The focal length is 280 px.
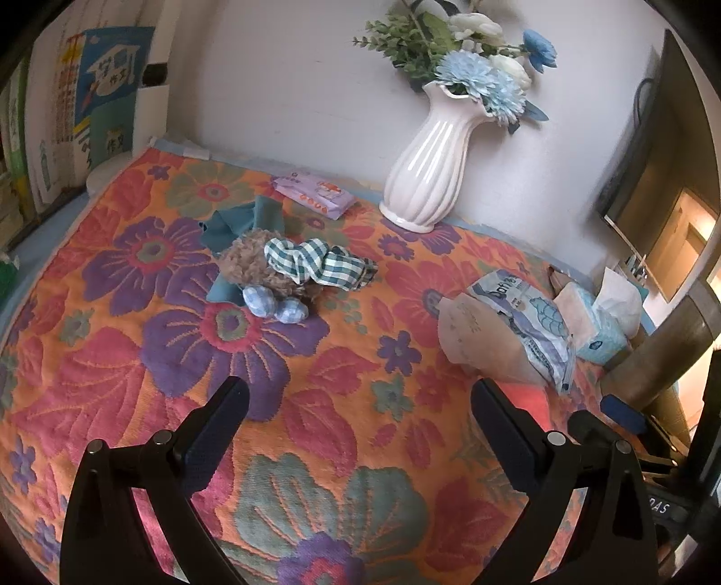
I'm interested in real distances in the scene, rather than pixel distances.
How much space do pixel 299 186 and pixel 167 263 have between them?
0.15 m

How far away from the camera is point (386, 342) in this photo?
177mm

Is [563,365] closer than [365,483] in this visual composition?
No

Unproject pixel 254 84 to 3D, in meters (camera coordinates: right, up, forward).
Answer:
(-0.129, 0.272, 0.251)

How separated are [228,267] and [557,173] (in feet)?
1.72

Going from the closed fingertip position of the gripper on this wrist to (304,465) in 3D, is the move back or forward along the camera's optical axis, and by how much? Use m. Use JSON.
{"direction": "back", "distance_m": 0.022}

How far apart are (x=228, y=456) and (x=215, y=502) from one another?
24 millimetres

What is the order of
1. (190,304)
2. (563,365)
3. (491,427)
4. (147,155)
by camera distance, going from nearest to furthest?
(491,427)
(190,304)
(563,365)
(147,155)

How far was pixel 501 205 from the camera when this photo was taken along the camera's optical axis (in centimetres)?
40.8

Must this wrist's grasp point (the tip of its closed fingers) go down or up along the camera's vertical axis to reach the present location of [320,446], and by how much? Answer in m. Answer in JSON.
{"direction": "down", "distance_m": 0.034}

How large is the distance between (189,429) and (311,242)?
9.9 centimetres

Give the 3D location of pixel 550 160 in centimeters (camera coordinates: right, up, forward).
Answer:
(33.2, 24.2, 34.5)

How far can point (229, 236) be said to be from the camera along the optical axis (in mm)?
168

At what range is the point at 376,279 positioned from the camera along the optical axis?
0.717 feet

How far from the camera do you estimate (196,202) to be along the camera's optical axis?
0.690 feet

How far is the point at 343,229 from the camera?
25.4 cm

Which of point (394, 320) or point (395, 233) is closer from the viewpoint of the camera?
point (394, 320)

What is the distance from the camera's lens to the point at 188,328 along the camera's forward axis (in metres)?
0.13

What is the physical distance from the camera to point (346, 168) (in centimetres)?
35.3

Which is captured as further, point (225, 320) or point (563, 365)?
point (563, 365)

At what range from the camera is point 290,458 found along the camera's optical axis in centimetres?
10.8

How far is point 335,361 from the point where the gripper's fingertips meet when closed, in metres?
0.03

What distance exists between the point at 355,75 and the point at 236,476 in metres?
0.40

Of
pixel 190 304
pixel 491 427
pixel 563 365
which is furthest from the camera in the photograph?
pixel 563 365

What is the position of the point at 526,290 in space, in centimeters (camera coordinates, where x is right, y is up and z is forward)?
(15.2, 0.9, 21.6)

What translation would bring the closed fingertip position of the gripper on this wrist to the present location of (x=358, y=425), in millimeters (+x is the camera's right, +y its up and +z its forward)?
(1, -29, 1)

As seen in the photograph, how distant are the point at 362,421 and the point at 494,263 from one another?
27.6 centimetres
